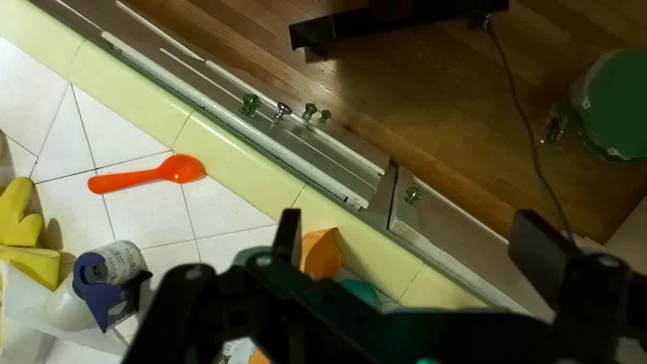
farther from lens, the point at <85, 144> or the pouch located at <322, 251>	point at <85, 144>
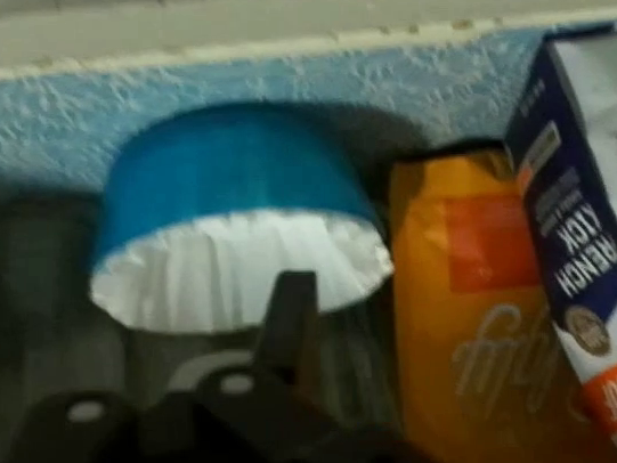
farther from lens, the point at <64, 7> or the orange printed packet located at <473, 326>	point at <64, 7>
